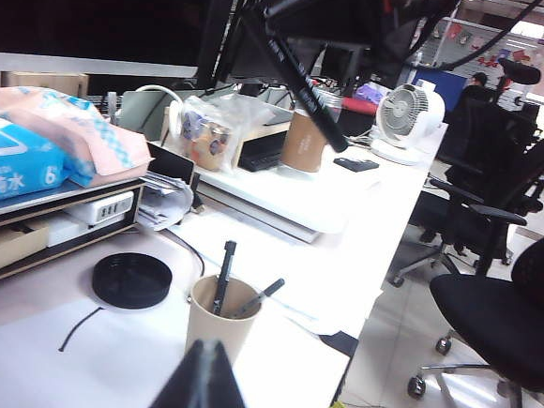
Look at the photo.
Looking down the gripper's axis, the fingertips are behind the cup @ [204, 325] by 224 mm.
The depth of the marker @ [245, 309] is 445 mm.
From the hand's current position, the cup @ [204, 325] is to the left.
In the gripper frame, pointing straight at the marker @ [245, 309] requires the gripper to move down.
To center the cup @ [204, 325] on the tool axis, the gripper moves 37 mm left and 235 mm down.
